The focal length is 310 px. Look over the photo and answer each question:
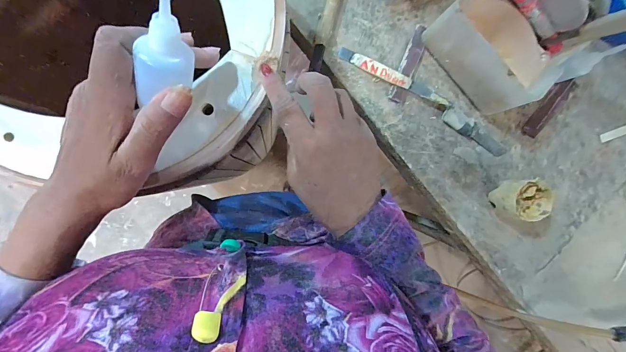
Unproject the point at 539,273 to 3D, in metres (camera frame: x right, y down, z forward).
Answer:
(0.337, 0.145, 0.455)

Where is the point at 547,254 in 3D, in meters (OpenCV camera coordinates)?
(0.355, 0.119, 0.463)

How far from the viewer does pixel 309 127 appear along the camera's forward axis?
0.237m

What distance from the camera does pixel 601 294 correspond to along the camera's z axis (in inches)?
18.23

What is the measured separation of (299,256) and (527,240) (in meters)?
0.414

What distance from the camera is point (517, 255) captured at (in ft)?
1.485

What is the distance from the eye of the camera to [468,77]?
0.409 meters

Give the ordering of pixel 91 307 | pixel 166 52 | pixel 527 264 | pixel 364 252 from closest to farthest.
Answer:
pixel 91 307, pixel 166 52, pixel 364 252, pixel 527 264

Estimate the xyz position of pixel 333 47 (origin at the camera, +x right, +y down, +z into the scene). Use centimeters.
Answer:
(2.8, -17.4, 41.5)

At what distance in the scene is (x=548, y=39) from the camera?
413 mm

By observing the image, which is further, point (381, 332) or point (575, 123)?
point (575, 123)

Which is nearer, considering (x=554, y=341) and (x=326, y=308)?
(x=326, y=308)

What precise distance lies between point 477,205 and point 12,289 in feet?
1.642

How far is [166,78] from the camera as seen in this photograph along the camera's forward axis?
0.190m

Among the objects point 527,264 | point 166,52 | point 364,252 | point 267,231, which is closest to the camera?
point 166,52

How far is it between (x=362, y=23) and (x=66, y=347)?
0.445 m

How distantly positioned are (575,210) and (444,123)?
253 millimetres

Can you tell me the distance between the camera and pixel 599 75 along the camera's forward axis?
47.2cm

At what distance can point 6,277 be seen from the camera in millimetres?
204

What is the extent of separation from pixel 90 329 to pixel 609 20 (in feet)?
1.834

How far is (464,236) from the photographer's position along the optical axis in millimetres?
442

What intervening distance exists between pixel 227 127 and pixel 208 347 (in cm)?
17.3

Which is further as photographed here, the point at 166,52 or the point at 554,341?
the point at 554,341
